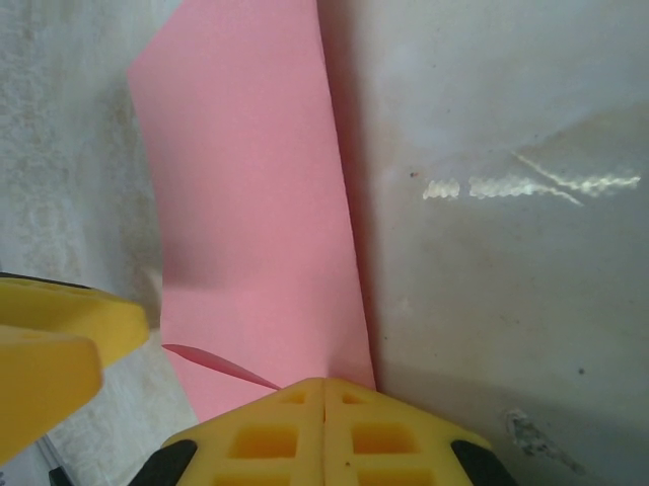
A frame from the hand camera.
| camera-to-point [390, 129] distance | 73 mm. |
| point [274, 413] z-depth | 73 mm. |
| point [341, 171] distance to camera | 81 mm. |
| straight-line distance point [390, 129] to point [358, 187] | 13 mm. |
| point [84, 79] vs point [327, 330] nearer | Point [327, 330]. |
